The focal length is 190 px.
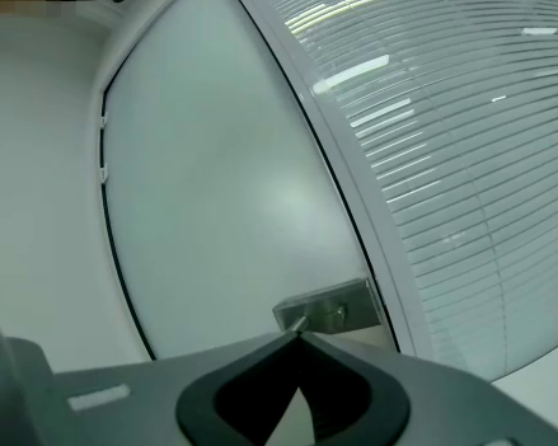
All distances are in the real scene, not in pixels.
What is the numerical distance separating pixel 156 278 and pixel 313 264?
0.52 metres

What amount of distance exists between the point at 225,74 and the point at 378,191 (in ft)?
1.52

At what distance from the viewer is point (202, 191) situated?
17.85 inches

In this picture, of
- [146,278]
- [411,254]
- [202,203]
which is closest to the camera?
[411,254]

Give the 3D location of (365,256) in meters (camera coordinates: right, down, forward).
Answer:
(0.140, 0.053, 0.289)

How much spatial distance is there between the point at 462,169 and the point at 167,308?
81.8cm

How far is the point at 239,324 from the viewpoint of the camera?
1.381 feet

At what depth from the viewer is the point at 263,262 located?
38.7cm

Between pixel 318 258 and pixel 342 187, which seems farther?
pixel 318 258

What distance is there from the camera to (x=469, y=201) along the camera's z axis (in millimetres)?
223

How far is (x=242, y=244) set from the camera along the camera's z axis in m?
0.41

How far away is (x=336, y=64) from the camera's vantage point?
0.30 metres

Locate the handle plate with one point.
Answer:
(328, 308)

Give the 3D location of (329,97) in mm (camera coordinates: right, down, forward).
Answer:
(85, -224, 303)

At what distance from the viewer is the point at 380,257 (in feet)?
0.87

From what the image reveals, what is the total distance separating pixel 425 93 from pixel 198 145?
49.4 centimetres

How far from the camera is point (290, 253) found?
0.36 meters

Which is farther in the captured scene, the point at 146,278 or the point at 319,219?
the point at 146,278
